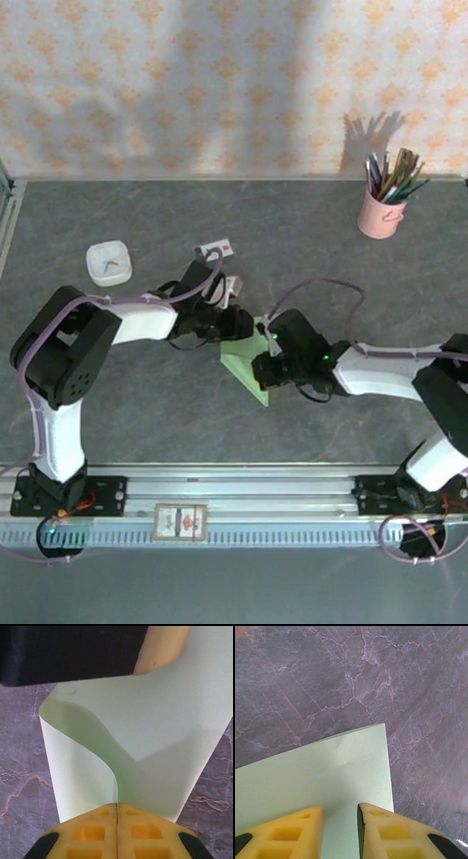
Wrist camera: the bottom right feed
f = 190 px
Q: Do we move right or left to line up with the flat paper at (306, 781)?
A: left
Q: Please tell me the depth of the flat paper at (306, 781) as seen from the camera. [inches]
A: 3 inches
